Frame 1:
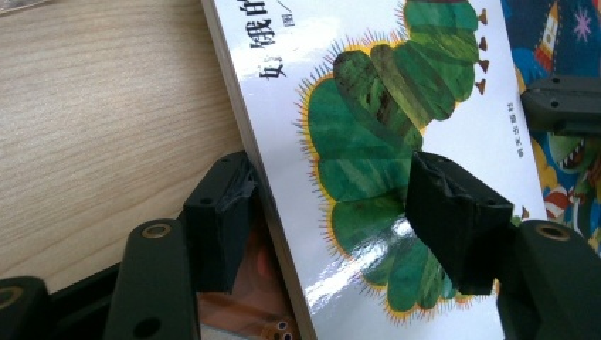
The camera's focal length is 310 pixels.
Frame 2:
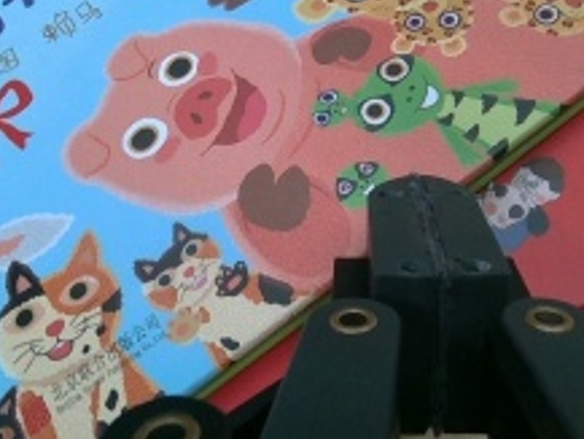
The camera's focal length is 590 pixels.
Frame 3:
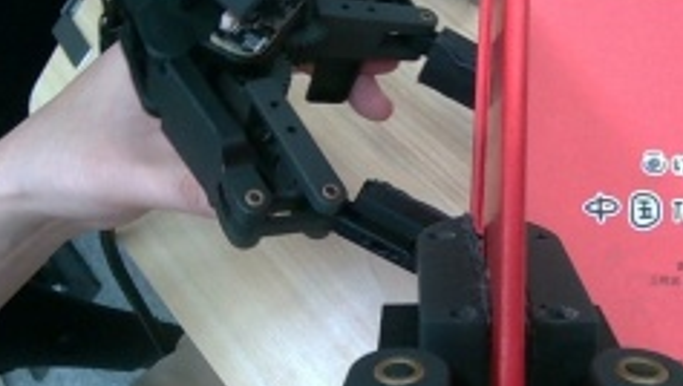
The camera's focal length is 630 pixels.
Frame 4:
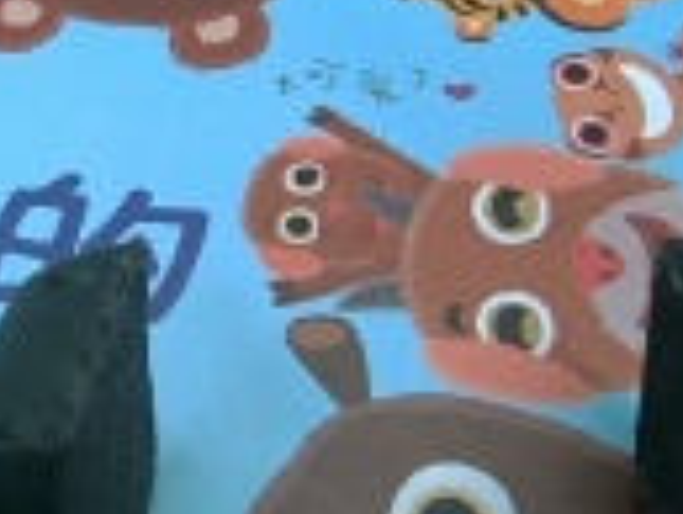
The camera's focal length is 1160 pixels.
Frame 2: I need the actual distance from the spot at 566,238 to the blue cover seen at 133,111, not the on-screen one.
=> 9.2cm
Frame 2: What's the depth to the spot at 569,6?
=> 11.5cm
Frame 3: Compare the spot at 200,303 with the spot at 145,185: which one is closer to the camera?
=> the spot at 145,185
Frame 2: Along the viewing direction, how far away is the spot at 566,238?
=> 10.4cm
